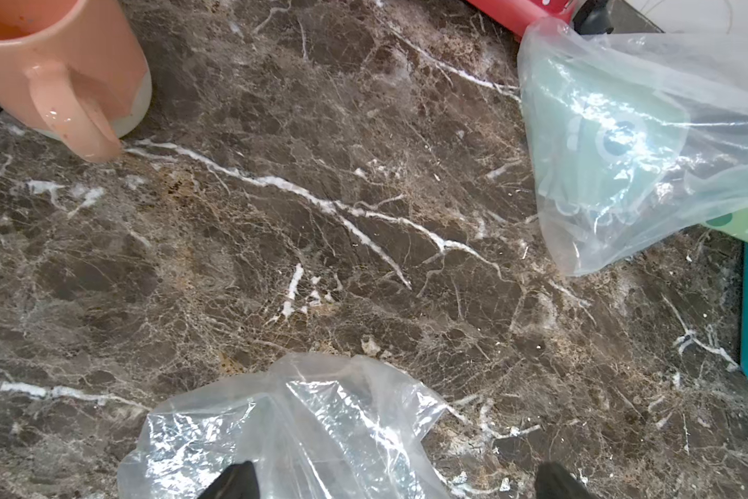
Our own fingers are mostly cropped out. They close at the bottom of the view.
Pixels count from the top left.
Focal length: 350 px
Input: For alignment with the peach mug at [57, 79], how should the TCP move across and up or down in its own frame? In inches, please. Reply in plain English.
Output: Move the gripper 6.6 inches left and 3.7 inches up.
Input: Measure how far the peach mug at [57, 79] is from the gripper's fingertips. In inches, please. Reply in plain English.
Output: 9.3 inches from the fingertips.
